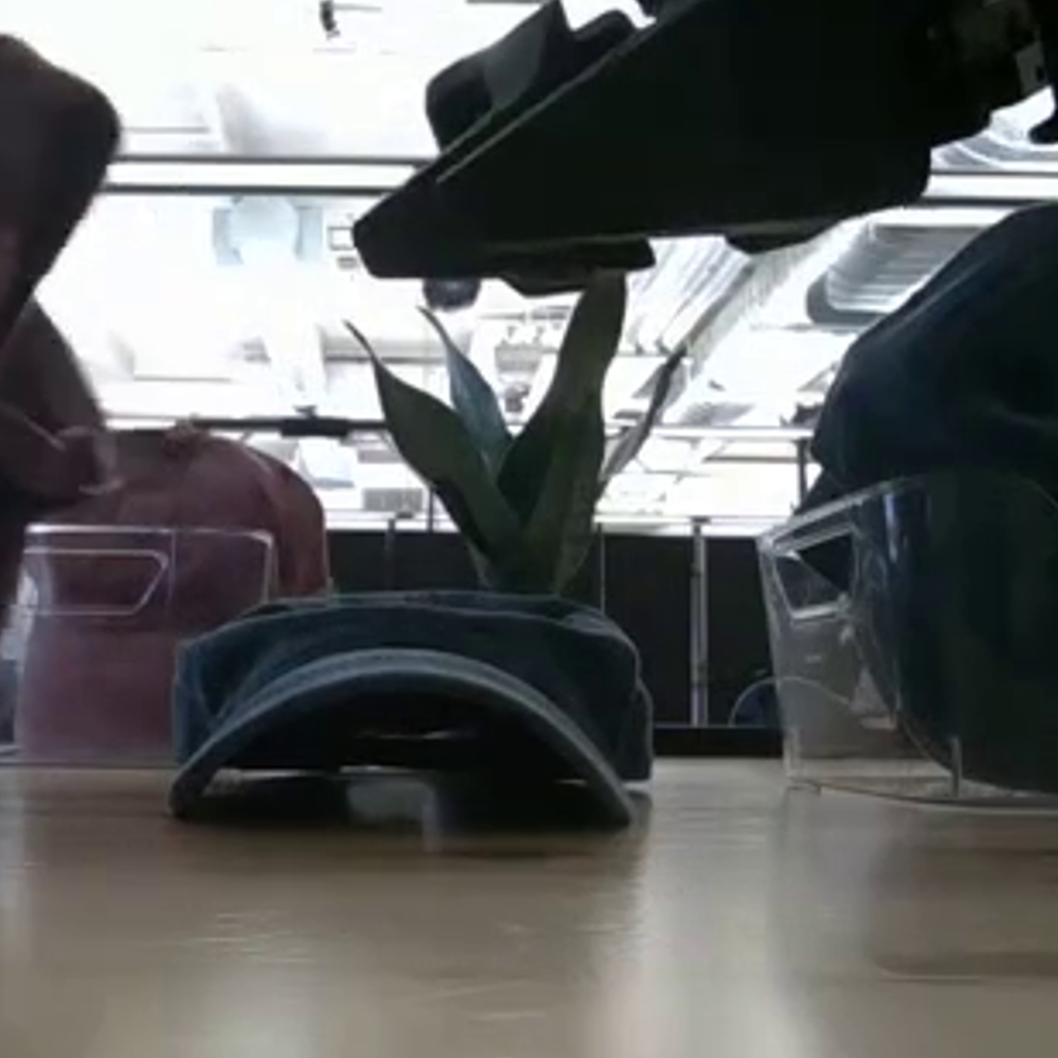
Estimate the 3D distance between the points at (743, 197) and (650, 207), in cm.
1.7
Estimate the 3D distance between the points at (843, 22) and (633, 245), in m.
0.068
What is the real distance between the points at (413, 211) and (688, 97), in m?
0.053
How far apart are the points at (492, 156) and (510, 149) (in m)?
0.003
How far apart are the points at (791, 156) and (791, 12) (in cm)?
2.4
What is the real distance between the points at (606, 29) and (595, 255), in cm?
5.1
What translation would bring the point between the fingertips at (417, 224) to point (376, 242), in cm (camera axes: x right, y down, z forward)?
-0.7, -0.1, 1.3
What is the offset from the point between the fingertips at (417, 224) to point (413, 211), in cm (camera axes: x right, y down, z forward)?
0.0, -0.8, 1.6
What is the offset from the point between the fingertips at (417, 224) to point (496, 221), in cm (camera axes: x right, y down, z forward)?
1.2, 0.4, -1.5
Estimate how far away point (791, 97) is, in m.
0.196
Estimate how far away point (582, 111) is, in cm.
18.2
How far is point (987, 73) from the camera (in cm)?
18.9
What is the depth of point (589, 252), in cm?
23.8
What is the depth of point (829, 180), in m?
0.192
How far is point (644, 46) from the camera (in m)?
0.181
